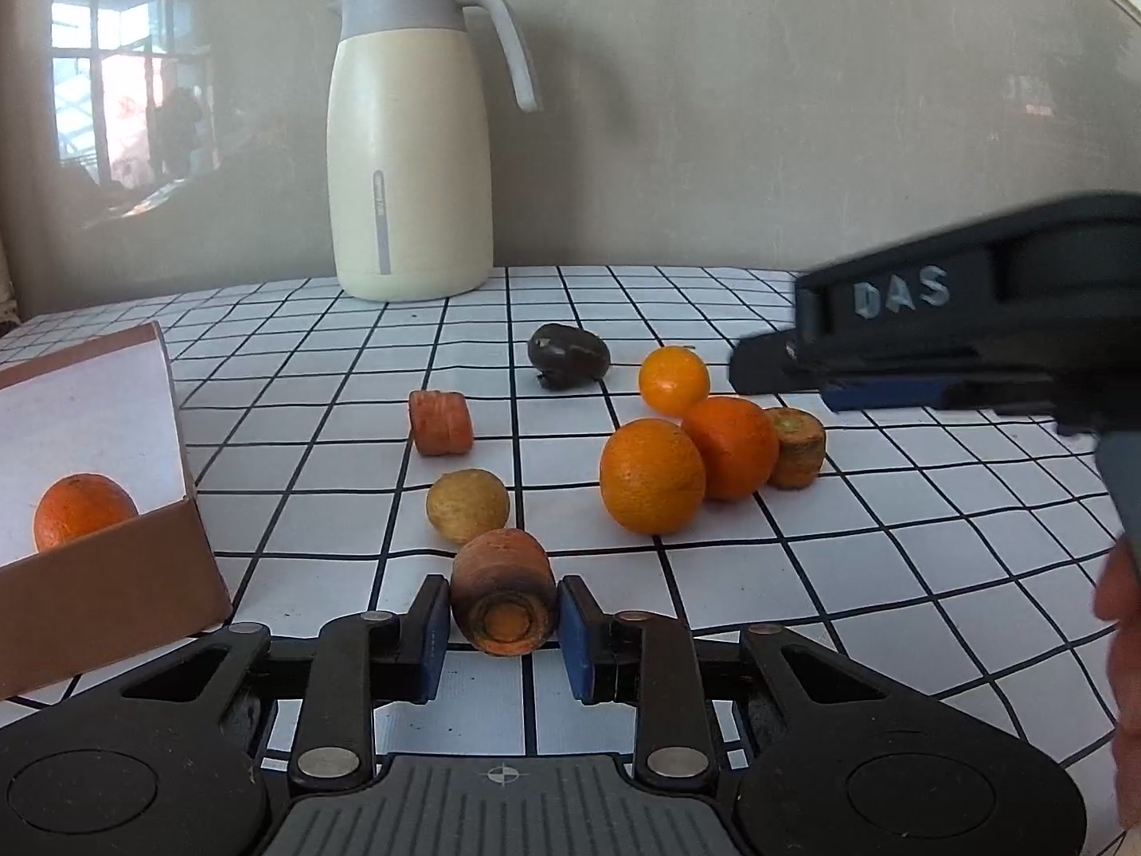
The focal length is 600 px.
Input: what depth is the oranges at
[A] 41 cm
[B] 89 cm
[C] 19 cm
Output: C
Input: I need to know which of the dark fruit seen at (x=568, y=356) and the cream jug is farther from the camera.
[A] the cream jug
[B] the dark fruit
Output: A
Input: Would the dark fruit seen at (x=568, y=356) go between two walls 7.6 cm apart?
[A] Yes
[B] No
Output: A
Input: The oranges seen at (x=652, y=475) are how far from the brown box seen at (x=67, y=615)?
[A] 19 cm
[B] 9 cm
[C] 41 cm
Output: A
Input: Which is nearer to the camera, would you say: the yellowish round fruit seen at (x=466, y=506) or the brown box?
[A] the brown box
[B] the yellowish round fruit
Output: A
